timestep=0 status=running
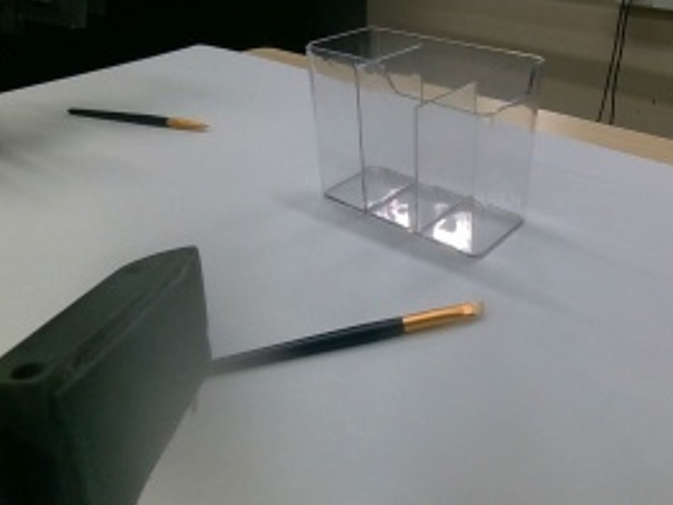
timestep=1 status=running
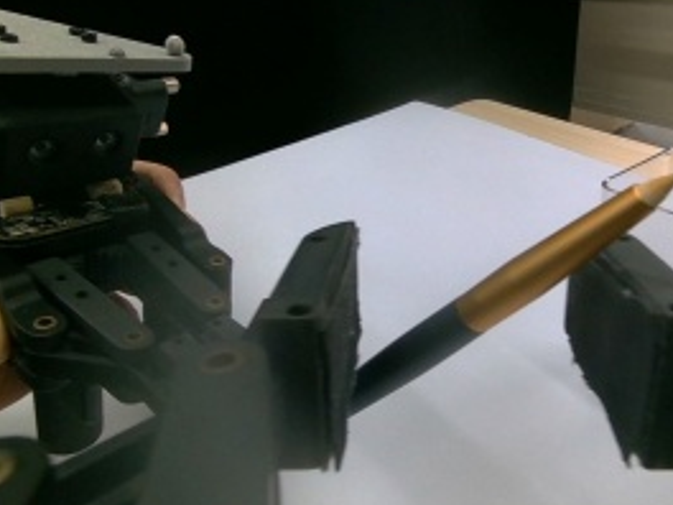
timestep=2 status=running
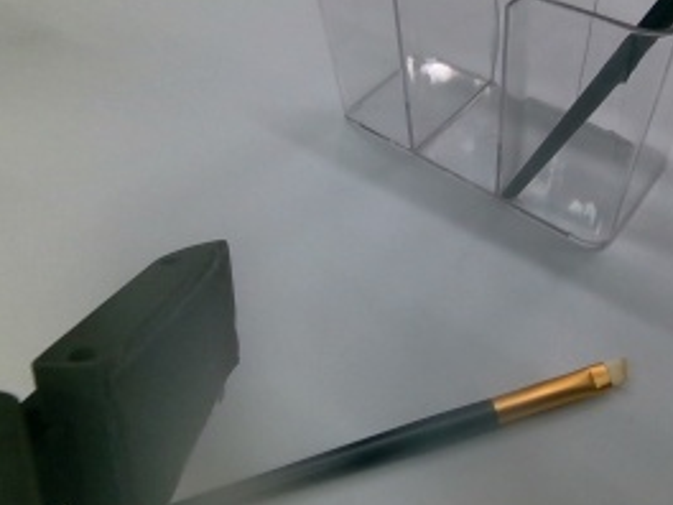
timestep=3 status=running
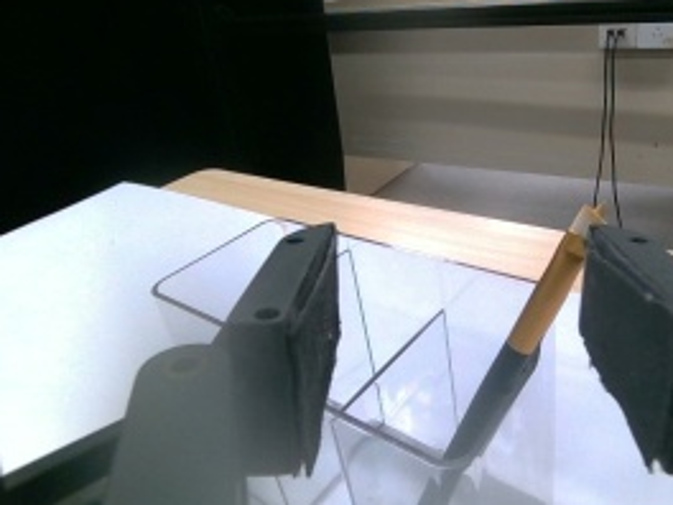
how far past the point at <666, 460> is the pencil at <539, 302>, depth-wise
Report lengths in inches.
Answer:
Around 2.6 in.
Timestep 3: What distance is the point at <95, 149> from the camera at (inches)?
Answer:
Around 58.2 in.
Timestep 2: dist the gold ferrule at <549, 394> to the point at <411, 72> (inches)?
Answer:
Around 4.5 in.
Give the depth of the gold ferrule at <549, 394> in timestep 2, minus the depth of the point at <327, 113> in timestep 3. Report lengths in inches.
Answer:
-49.1 in.
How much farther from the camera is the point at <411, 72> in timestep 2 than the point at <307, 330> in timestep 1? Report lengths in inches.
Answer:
4.5 in.
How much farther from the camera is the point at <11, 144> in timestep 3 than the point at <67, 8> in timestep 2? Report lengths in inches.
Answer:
39.0 in.
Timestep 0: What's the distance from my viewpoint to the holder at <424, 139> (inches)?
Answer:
Around 11.3 in.
